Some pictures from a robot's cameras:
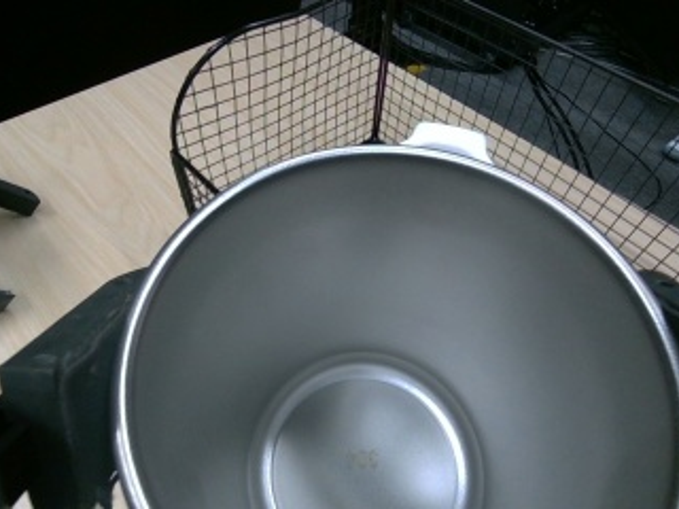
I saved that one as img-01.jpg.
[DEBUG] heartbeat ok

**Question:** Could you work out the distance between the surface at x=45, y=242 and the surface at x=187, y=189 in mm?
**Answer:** 148mm

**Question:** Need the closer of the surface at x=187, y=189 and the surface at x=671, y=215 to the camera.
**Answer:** The surface at x=187, y=189

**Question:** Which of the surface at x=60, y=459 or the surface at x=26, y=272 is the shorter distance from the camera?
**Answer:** The surface at x=60, y=459

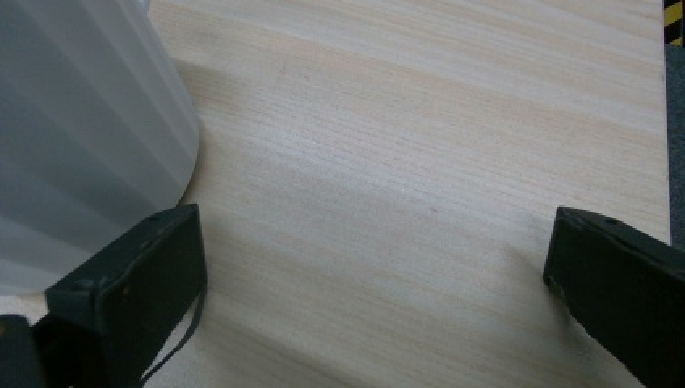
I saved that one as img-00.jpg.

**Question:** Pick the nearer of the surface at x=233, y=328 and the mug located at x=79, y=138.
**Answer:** The mug located at x=79, y=138

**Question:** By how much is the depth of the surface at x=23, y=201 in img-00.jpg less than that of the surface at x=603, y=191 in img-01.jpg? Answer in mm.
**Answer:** 367mm

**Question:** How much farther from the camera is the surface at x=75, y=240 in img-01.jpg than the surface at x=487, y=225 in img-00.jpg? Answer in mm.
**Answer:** 274mm

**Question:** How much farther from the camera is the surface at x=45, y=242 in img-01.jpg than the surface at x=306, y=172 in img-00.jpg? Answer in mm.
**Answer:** 263mm

